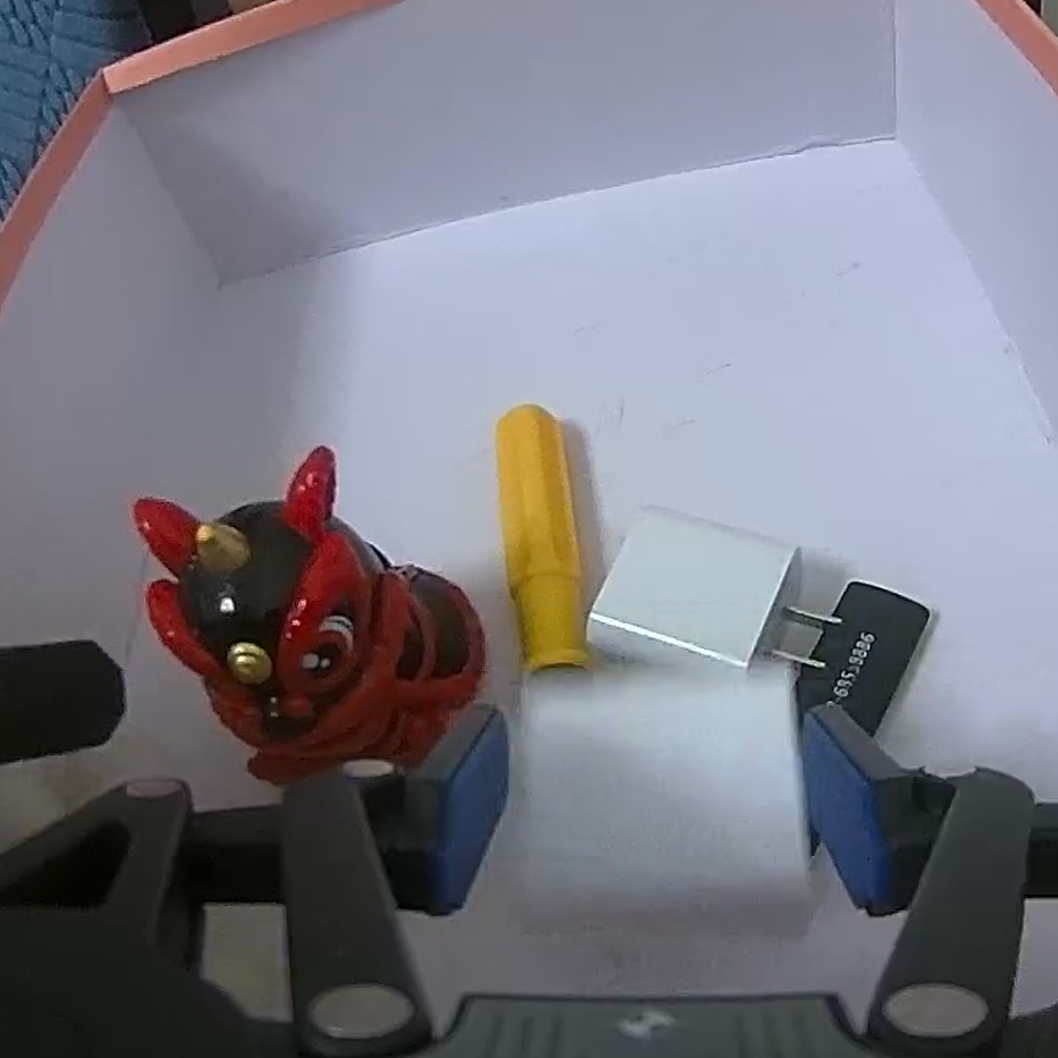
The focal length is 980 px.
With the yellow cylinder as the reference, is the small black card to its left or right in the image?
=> Right
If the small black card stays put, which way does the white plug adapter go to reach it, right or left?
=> Right
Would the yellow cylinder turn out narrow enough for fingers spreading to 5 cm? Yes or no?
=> Yes
